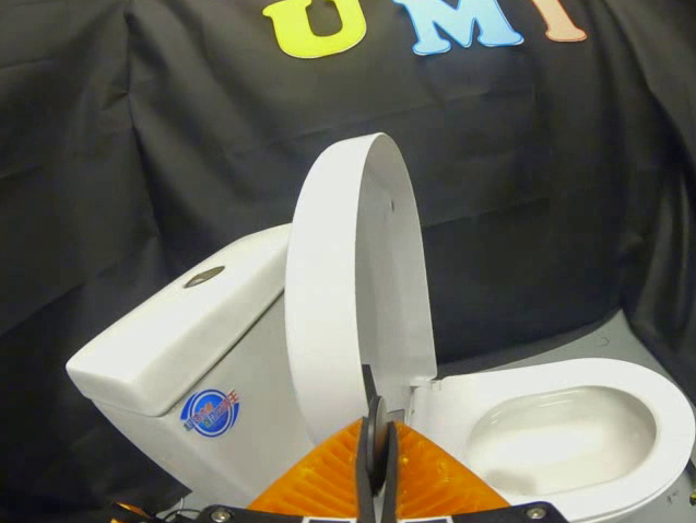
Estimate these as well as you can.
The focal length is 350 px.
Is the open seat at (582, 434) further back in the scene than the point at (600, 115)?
no
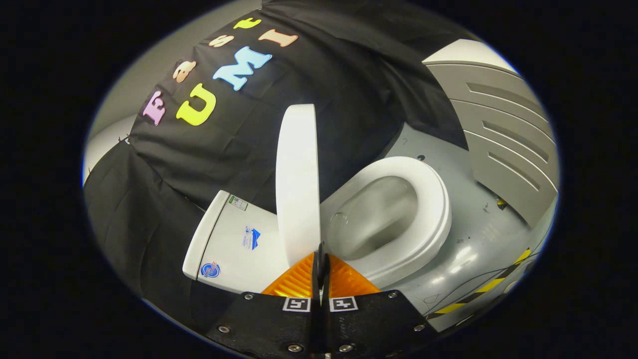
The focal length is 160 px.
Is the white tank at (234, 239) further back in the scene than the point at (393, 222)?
no
